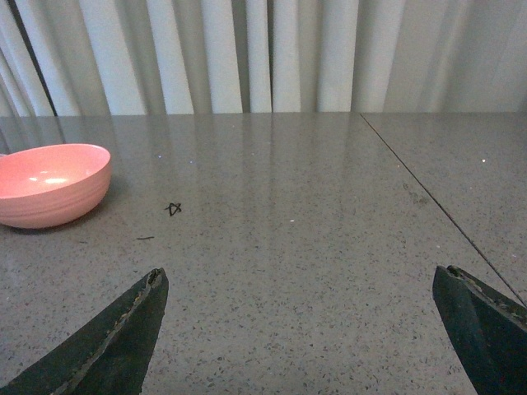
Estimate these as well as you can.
Input: Before grasping the bowl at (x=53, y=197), should you move the gripper right? (Y/N)
Output: N
Input: How far is the bowl in front of your fingers, counting only the direction they point, in centimetres?
Output: 18.5 cm
